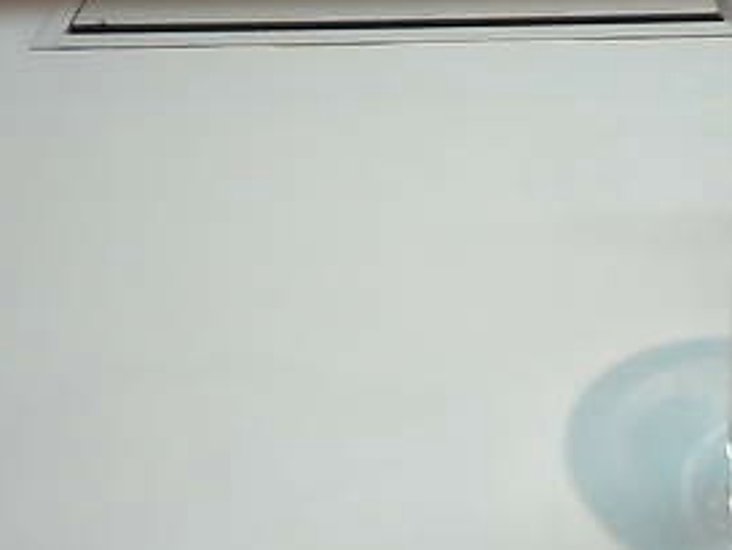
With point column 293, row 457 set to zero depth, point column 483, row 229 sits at 9.5 cm.
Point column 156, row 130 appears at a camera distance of 51.1 cm.
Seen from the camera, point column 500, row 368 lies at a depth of 36.5 cm.
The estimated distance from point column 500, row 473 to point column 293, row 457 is 5.7 cm.
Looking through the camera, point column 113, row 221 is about 45.0 cm away.
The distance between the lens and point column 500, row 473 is 32.6 cm.
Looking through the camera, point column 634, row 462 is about 32.7 cm away.
